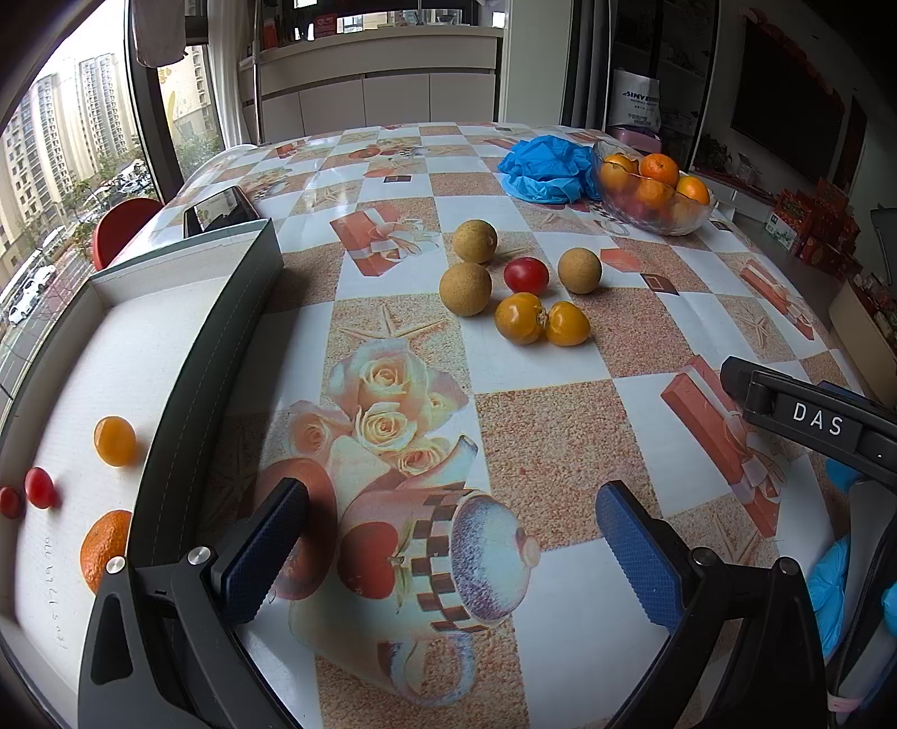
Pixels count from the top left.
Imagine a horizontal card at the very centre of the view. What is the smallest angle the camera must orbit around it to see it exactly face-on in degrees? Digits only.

40

